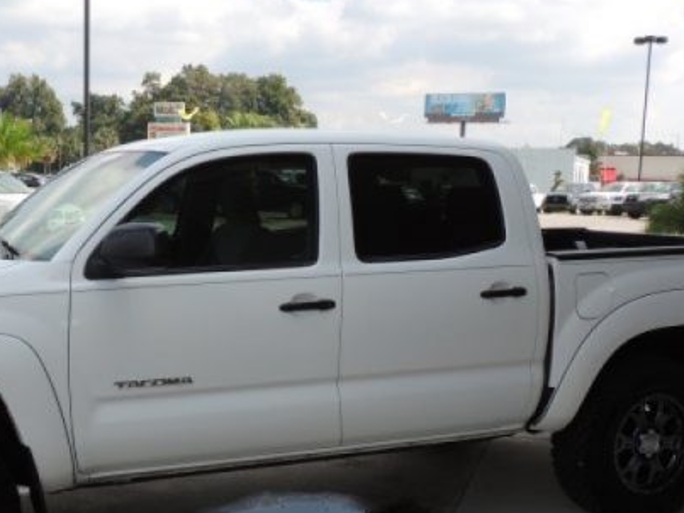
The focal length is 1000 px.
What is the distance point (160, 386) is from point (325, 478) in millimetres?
2149

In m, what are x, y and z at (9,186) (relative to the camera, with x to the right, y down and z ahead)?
(-7.18, -1.55, 21.13)

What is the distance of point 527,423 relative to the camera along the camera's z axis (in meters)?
4.78

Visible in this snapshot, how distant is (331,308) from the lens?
417 centimetres

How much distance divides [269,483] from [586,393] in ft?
6.05

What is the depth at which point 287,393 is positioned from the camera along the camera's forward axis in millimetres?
4118

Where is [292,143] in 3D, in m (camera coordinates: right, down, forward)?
(-0.22, -0.48, 4.35)

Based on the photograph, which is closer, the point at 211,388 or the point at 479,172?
the point at 211,388

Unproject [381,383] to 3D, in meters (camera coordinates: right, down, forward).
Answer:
(0.16, 0.54, 4.33)

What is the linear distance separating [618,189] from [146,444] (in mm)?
51020

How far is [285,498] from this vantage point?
5387 mm

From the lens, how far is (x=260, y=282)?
406cm

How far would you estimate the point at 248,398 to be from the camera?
4.03 m

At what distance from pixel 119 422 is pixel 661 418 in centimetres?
278

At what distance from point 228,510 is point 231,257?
5.56 ft

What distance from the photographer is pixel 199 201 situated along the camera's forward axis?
4.13 meters

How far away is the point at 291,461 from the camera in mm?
4248

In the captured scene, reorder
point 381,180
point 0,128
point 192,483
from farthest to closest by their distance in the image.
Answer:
point 0,128, point 192,483, point 381,180

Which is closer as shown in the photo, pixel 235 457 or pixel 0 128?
pixel 235 457

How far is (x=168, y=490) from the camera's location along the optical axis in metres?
5.43

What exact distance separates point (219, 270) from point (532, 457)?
10.3ft

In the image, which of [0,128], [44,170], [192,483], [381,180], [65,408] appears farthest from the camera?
[44,170]

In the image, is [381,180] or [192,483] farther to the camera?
[192,483]
